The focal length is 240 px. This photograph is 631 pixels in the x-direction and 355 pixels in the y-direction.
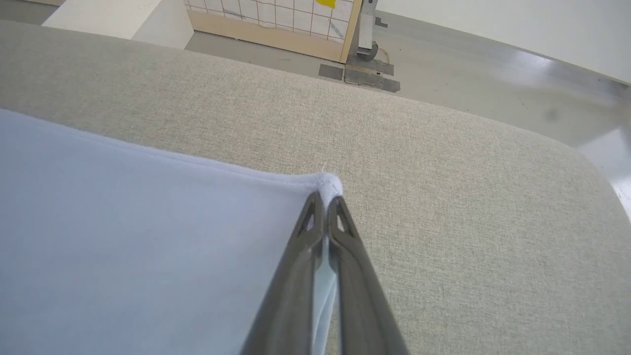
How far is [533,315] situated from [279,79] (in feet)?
0.913

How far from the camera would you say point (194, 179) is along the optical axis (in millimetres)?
155

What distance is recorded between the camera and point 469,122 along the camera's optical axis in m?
0.251

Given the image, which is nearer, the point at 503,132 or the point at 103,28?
the point at 503,132

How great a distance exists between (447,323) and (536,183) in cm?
16.6

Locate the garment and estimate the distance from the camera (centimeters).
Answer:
(123, 222), 14.0 centimeters

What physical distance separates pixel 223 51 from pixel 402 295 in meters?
0.809

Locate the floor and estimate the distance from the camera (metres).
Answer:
[468, 84], 0.809 metres

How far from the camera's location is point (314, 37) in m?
0.690

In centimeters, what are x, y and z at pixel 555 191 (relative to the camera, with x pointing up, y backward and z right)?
(-1.3, -22.2, 22.5)

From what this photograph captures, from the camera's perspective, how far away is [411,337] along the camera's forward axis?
0.145 m

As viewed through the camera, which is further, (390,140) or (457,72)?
(457,72)

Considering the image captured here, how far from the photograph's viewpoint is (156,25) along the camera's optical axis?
1.901 ft

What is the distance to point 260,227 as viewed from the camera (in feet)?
0.476

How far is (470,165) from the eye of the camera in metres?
0.216

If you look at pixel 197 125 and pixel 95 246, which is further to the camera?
pixel 197 125

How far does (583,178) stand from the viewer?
243mm

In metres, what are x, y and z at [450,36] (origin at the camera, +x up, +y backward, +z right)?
(0.476, -0.804, 0.452)

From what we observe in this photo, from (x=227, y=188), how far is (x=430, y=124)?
7.70 inches
